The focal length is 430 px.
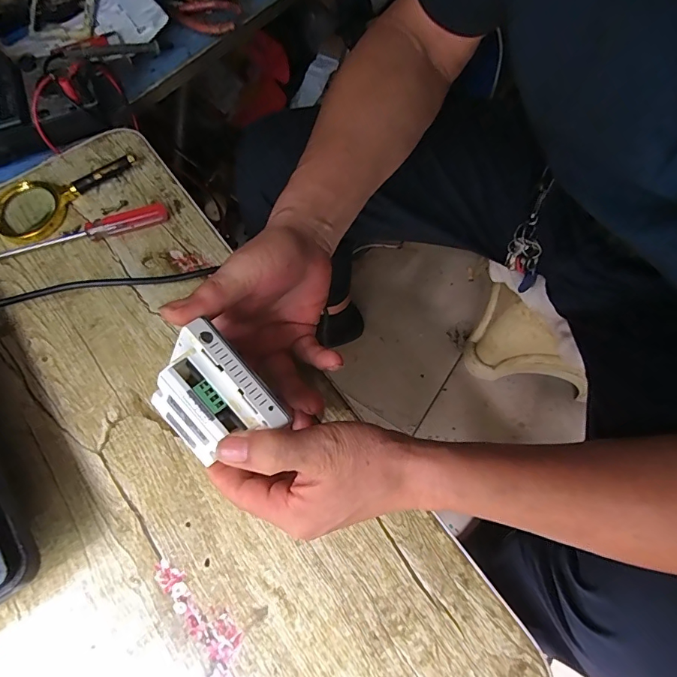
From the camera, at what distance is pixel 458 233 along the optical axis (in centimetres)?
54.0

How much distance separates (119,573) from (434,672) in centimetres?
24.3

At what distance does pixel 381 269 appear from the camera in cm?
92.9

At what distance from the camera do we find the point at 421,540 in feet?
1.090

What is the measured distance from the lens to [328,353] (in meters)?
0.321

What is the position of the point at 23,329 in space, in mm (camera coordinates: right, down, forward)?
(-293, -8, 398)

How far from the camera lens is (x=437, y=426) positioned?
0.826m

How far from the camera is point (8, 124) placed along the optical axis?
0.443m

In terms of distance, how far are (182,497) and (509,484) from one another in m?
0.248

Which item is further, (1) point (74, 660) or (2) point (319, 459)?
(1) point (74, 660)

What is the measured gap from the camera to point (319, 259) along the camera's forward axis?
34.1 centimetres

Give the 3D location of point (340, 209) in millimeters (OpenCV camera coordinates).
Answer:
(2, -106, 353)

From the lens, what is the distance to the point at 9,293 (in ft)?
1.357

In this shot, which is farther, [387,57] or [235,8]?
[235,8]

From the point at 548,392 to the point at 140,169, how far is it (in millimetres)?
792

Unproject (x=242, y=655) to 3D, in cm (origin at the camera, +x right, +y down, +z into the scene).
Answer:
(-6.9, 22.8, 30.7)

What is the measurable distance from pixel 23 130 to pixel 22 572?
1.418 ft

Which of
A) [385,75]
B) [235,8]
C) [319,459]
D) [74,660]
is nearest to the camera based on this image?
[319,459]

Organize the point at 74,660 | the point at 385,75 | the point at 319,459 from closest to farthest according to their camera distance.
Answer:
the point at 319,459 → the point at 74,660 → the point at 385,75

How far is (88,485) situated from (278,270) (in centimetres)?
24.0

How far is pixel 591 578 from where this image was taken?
0.992 ft

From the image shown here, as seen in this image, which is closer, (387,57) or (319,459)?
(319,459)

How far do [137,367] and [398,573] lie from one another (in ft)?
0.915
